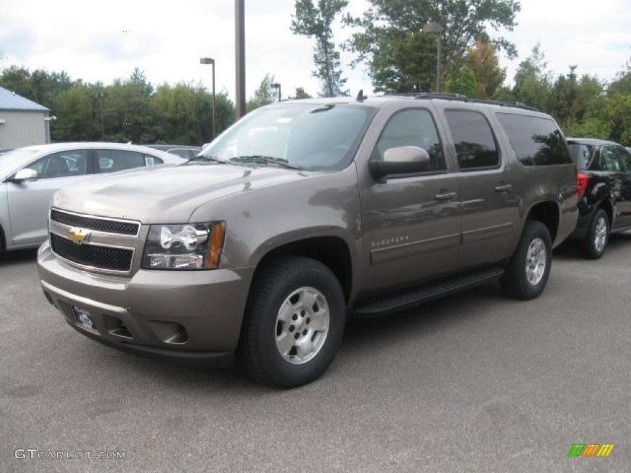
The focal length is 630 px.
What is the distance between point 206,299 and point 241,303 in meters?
0.22

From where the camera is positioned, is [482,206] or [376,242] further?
[482,206]

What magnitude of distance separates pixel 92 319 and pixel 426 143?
2.77 meters

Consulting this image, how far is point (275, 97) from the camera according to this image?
7869 cm

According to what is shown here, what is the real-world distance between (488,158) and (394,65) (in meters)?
38.8

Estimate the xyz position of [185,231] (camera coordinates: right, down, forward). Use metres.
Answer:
(-0.70, -0.03, 3.42)

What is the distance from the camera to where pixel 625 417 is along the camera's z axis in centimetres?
357

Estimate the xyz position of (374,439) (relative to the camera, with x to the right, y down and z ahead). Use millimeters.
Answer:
(307, 1049, 3271)

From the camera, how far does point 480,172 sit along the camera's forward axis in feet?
17.5

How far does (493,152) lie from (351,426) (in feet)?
10.2

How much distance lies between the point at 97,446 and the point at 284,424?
965 millimetres

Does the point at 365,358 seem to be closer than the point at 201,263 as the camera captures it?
No

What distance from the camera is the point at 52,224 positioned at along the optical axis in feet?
13.6

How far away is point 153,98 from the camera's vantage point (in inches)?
2975

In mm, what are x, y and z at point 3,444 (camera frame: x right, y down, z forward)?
(-1549, 1032, 3141)

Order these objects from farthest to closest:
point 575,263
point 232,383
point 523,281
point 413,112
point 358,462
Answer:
point 575,263, point 523,281, point 413,112, point 232,383, point 358,462

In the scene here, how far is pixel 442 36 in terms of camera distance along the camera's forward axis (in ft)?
161

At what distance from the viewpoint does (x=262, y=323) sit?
3.63 meters

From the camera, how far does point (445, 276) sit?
5.12 meters

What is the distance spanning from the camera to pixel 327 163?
429 centimetres

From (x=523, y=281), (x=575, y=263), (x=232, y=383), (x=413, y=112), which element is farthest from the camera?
(x=575, y=263)

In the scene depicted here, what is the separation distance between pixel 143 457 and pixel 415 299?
2.39 meters

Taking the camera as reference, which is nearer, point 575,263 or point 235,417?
point 235,417
